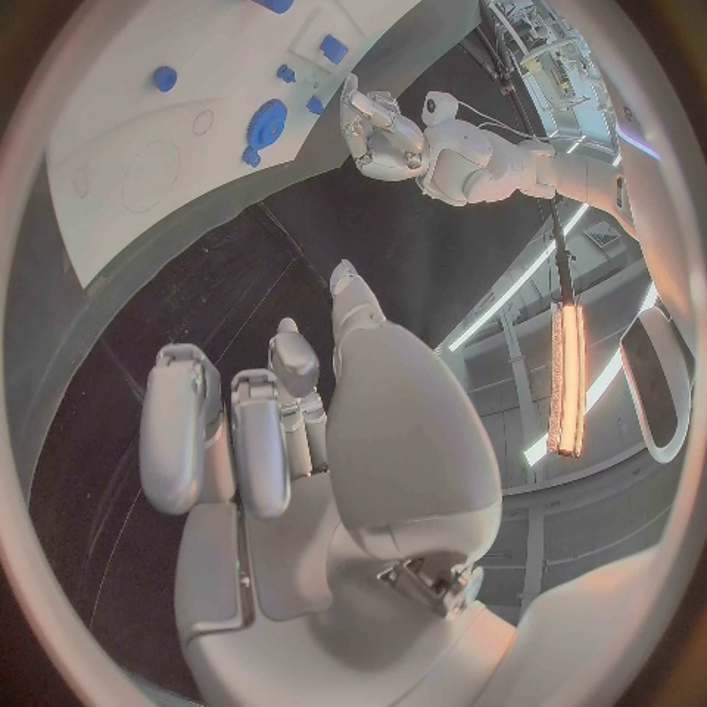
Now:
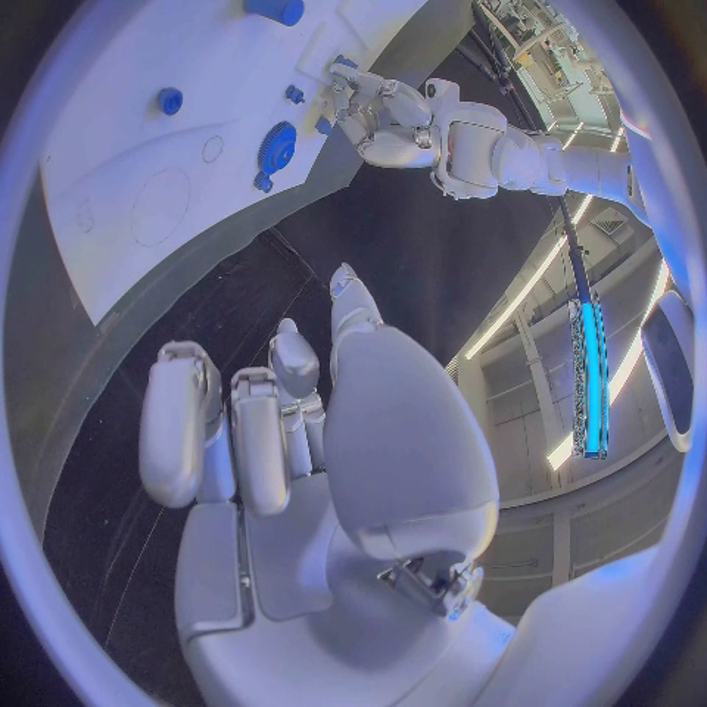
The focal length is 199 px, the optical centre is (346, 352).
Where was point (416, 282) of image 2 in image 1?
[402, 269]
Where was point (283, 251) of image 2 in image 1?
[271, 228]
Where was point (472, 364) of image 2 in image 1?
[455, 356]
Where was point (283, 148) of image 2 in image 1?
[272, 124]
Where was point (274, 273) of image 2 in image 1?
[261, 249]
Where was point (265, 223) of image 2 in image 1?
[253, 197]
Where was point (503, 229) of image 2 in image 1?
[492, 226]
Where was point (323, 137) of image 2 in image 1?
[314, 117]
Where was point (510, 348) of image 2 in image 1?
[494, 344]
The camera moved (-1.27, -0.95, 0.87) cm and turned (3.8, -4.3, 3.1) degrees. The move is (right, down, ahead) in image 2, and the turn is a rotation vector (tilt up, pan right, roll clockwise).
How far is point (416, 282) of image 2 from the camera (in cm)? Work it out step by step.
In image 1: (402, 269)
Lens distortion: too large to triangulate
Depth by eye: about 111.1 cm
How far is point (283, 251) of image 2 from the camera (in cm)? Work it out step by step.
In image 1: (271, 228)
Lens distortion: too large to triangulate
Depth by eye: about 109.6 cm
